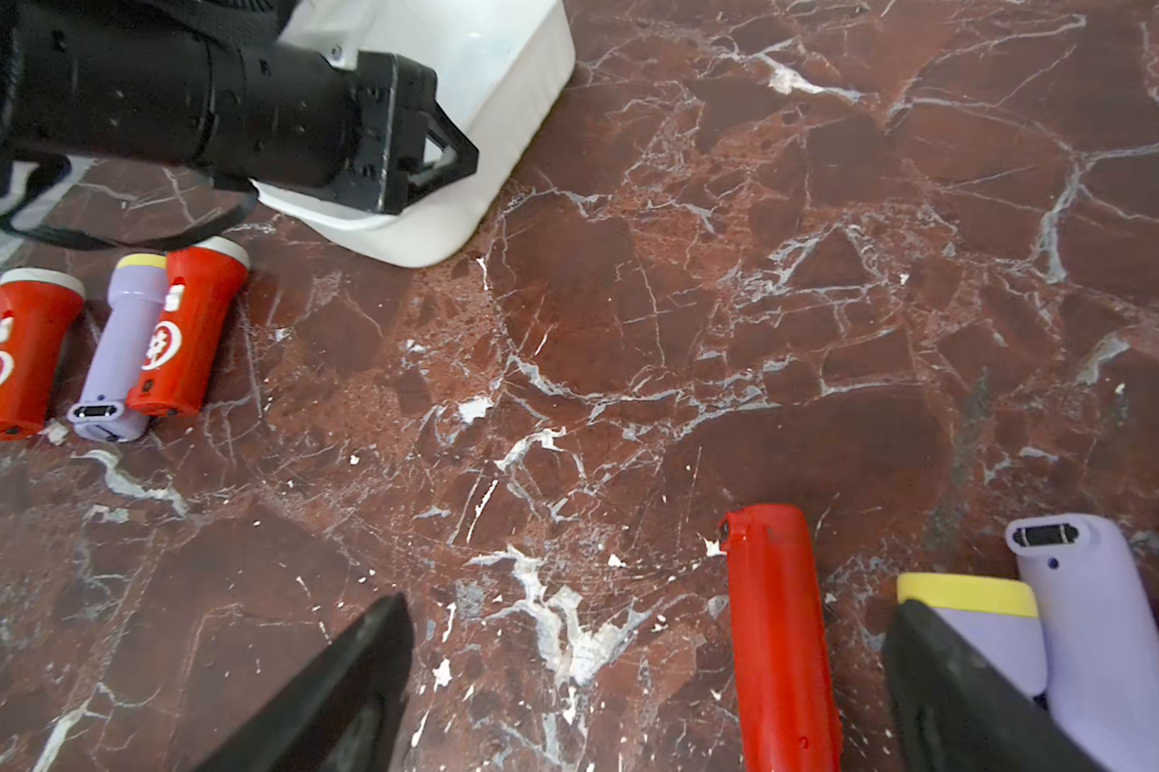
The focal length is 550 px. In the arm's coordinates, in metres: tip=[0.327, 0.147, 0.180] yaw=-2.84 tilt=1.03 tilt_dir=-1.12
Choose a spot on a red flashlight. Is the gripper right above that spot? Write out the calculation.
Red flashlight: pixel (780, 647)
Going straight down, the gripper lands at: (734, 648)
Gap right in the image ≈ 0.018 m
Gap up in the image ≈ 0.001 m
Image right, in the arm's axes = (cos(yaw), sin(yaw)) = (cos(-2.84), sin(-2.84)) = (-0.955, -0.297)
Image up, in the arm's axes = (-sin(yaw), cos(yaw)) = (0.297, -0.955)
Move = gap right × image right + gap up × image up = 0.018 × (-0.955, -0.297) + 0.001 × (0.297, -0.955) = (-0.017, -0.006) m
Goal = tip + move = (0.327, 0.147) + (-0.017, -0.006) = (0.310, 0.141) m
Length of the move = √((-0.017)² + (-0.006)²) = 0.018 m
Lined up (within 0.02 m)? 0.018 < 0.02, so yes
